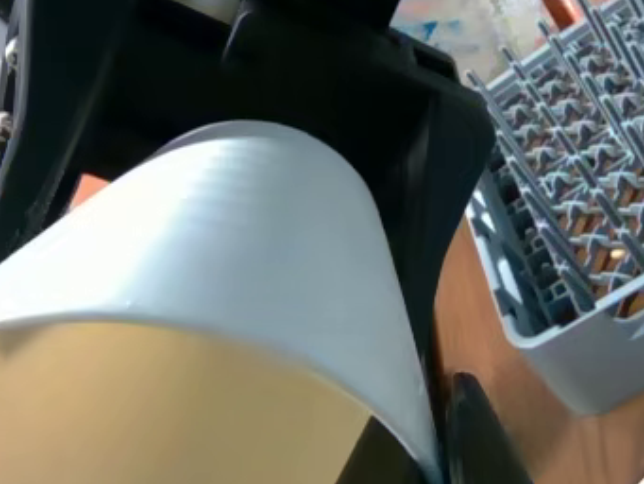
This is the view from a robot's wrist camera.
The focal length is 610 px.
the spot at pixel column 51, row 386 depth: 4 inches
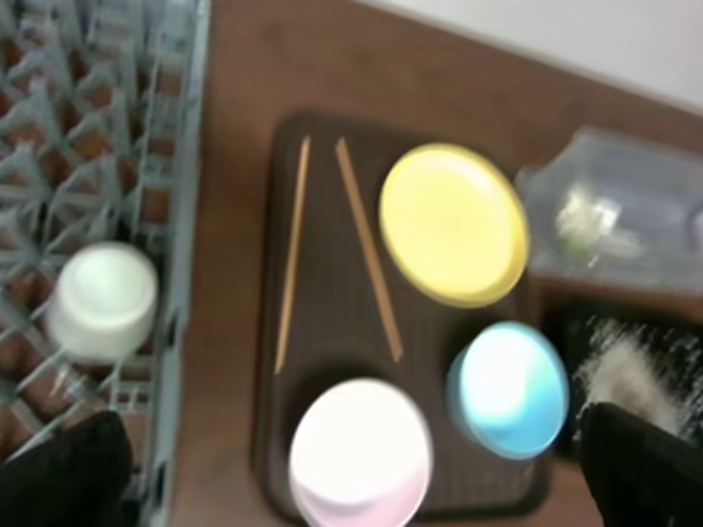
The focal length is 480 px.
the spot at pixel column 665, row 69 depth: 28 inches
